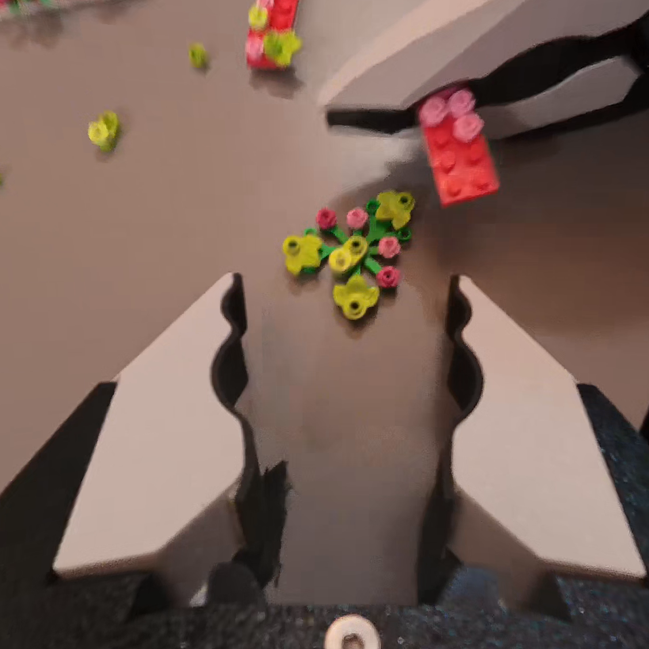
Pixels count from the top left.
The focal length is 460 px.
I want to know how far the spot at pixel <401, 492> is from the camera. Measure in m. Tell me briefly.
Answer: I'd say 0.146 metres.
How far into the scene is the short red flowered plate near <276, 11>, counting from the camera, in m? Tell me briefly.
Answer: Roughly 0.196 metres from the viewpoint.
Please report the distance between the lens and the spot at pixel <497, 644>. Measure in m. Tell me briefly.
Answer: The spot at pixel <497, 644> sits about 0.049 metres away.
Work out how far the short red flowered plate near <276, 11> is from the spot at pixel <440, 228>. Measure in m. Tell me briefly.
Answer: My estimate is 0.118 metres.
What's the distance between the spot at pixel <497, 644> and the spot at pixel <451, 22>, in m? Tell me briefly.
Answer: 0.133 metres
